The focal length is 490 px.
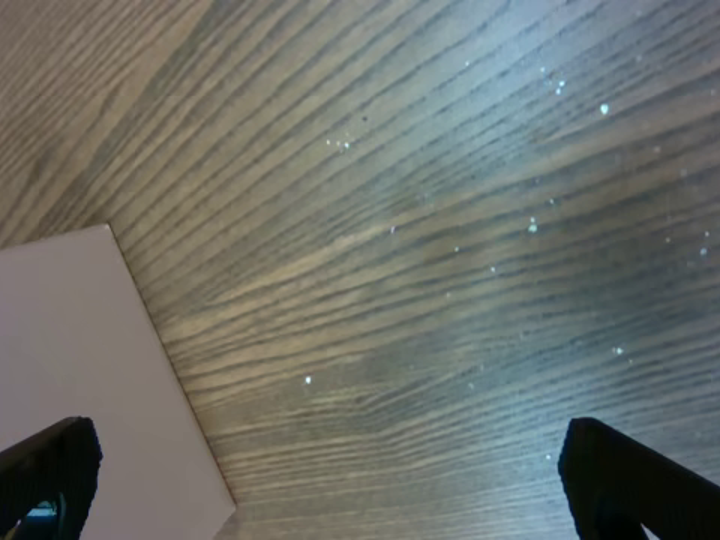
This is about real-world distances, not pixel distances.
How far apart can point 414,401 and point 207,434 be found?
13.2 cm

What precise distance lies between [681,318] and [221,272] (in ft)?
0.643

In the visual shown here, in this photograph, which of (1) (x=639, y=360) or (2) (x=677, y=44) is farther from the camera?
(1) (x=639, y=360)

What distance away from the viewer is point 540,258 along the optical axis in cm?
19.0

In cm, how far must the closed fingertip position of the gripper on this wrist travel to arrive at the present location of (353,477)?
17.3

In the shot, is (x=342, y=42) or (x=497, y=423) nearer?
(x=342, y=42)

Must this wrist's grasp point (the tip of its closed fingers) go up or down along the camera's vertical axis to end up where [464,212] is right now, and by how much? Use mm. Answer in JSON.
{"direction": "up", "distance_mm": 57}

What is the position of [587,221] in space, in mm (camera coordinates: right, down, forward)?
(81, -18, 181)

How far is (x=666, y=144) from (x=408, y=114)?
0.088 meters

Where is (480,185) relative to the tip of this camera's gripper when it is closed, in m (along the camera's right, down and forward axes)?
(0.053, -0.067, 0.096)

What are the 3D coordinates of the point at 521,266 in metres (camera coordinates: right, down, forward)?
(0.062, -0.001, 0.193)

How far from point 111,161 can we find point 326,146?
0.411 ft

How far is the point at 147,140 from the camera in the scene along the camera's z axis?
0.778 ft

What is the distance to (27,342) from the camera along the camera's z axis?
0.202 m

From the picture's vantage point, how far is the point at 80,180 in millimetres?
260

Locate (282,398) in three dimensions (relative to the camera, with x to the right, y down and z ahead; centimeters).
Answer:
(-4.1, 6.7, 25.3)

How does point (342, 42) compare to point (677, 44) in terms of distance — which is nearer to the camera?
point (677, 44)

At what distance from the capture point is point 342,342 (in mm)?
231

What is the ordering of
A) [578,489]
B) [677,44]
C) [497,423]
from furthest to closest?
1. [497,423]
2. [677,44]
3. [578,489]

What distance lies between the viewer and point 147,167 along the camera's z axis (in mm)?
242

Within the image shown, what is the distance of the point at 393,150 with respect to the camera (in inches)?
7.78

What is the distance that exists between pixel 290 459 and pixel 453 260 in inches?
5.72

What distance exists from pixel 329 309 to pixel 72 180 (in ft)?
0.548

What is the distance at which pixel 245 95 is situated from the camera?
0.212 m

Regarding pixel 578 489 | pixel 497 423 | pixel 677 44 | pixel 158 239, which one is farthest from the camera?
pixel 158 239

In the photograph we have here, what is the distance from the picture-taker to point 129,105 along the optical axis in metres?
0.235

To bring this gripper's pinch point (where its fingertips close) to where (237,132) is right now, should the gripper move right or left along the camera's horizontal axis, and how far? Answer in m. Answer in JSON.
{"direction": "left", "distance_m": 0.049}
